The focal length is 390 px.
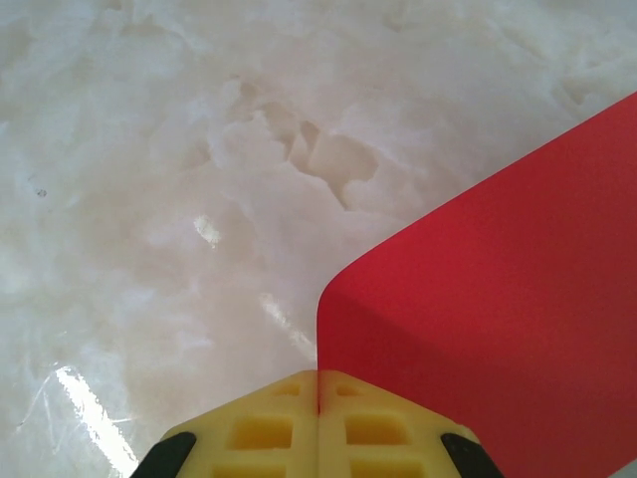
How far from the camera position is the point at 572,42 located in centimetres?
17.5

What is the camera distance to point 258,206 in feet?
0.52

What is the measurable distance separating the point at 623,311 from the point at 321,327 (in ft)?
0.35

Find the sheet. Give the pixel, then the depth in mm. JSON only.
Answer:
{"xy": [497, 300], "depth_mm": 141}

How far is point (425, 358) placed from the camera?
0.448 ft

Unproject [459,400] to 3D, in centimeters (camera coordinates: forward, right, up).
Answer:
(13.2, 4.8, -5.3)

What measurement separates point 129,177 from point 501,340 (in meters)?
0.16

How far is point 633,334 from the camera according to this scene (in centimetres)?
13.4

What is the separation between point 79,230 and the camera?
0.525 ft

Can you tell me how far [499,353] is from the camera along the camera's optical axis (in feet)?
0.44

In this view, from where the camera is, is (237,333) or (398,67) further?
(398,67)

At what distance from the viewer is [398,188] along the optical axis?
158 mm

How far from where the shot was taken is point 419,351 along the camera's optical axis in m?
0.14

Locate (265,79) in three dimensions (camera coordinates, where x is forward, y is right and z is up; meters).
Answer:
(0.178, -0.024, 0.075)

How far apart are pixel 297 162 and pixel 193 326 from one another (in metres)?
0.08

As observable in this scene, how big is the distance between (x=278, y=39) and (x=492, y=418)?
182 millimetres

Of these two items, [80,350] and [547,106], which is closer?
[80,350]
